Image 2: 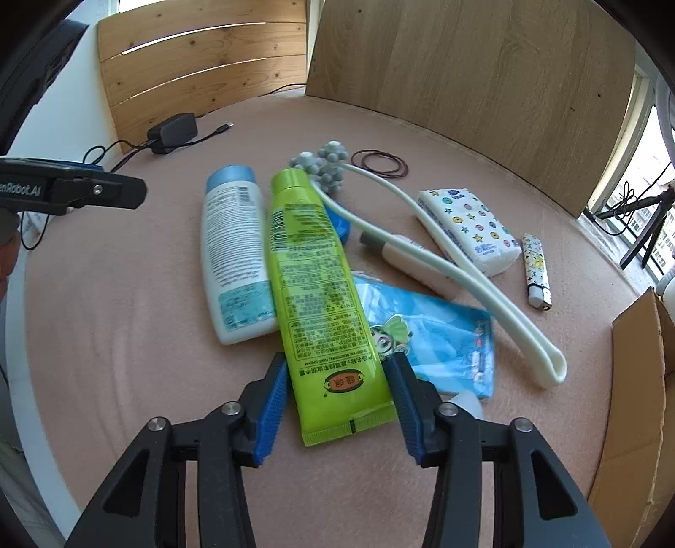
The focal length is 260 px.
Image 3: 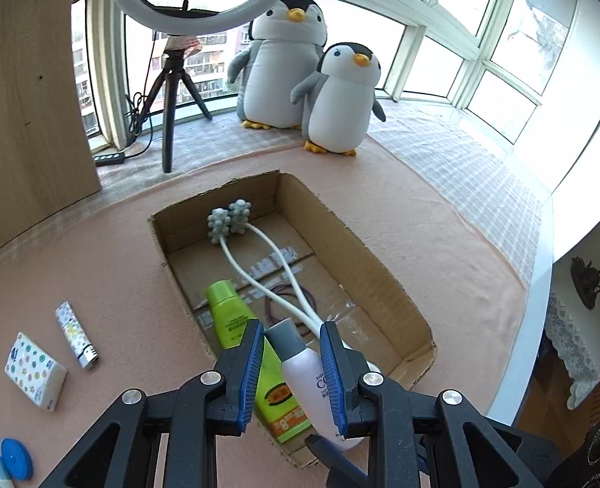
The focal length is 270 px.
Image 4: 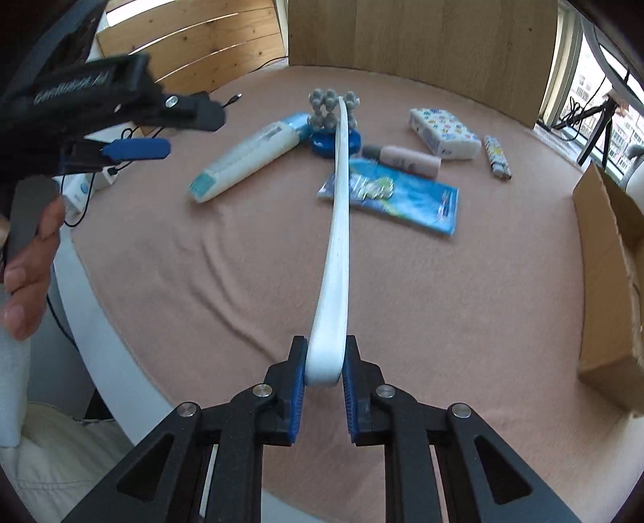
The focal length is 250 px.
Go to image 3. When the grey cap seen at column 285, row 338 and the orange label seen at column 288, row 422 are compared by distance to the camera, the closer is the grey cap.
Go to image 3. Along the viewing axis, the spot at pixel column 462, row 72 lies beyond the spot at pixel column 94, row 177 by 74.1 centimetres.
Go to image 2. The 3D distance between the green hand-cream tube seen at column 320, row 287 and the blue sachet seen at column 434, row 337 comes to 6.8 centimetres.
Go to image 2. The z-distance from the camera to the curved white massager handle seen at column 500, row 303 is 12.8 centimetres.
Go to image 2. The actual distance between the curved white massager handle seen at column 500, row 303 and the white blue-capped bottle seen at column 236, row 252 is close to 15.1 centimetres.
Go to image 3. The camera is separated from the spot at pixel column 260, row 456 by 17.3 centimetres.
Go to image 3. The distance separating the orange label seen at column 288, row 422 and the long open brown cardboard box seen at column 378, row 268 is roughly 16.6 centimetres.
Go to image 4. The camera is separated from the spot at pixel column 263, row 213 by 19.2 centimetres.
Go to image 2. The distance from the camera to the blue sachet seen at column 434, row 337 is 13.5 centimetres.
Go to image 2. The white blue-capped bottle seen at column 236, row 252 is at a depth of 13.3 centimetres.
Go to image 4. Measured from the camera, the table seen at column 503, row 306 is 14.0 centimetres away.
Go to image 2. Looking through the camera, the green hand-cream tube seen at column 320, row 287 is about 12.3 centimetres away.
